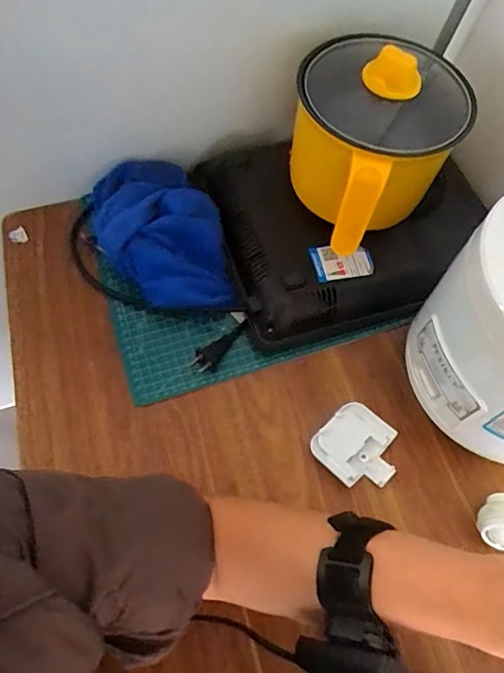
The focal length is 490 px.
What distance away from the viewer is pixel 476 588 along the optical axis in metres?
0.26

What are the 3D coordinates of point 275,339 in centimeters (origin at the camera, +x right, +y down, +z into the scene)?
(2.5, 0.3, 53.4)

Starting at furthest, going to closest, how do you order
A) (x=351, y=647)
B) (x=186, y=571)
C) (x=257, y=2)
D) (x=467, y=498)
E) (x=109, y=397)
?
(x=109, y=397) → (x=467, y=498) → (x=257, y=2) → (x=186, y=571) → (x=351, y=647)

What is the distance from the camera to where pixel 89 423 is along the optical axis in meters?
0.50

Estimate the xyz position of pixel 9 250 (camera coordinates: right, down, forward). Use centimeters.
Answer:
(-30.5, -10.8, 61.6)

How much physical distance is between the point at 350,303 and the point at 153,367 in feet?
0.74

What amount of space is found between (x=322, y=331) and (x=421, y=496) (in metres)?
0.19

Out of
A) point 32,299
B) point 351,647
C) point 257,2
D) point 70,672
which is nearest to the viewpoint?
point 70,672

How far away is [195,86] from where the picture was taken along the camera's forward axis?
1.599 ft

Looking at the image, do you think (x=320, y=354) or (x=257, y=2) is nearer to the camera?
(x=257, y=2)

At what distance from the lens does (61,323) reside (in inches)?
22.19

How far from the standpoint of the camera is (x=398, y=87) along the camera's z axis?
0.44 m

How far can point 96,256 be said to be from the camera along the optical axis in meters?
0.59

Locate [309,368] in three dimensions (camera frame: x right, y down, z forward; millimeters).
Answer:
(63, 35, 532)

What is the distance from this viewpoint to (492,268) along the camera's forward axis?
0.40 m

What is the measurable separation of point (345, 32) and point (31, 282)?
44.9 cm

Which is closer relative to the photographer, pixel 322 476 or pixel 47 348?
pixel 322 476

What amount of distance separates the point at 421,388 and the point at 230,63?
1.179 ft

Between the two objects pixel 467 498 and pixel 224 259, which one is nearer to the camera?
pixel 467 498

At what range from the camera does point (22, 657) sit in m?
0.22

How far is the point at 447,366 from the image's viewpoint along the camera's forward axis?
0.42 metres

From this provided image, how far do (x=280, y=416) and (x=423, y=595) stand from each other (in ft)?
0.83

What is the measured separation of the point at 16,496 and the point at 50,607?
0.213 feet
